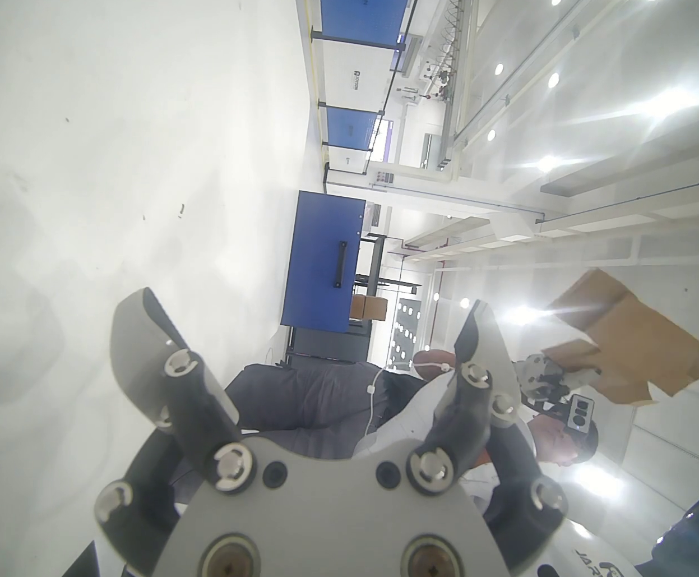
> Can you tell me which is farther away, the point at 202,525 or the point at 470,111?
The point at 470,111
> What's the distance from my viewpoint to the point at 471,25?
446.1 cm
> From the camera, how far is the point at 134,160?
14.3 cm
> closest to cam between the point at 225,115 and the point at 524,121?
The point at 225,115
